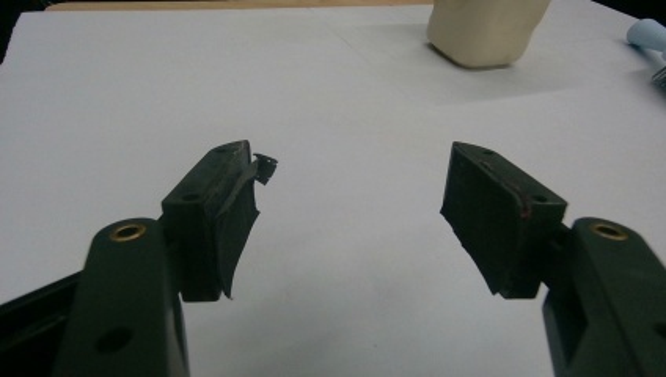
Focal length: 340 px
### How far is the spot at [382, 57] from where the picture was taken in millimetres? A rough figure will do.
332 mm

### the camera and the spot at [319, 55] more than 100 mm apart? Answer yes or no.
yes

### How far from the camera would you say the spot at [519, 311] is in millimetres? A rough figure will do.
149 mm

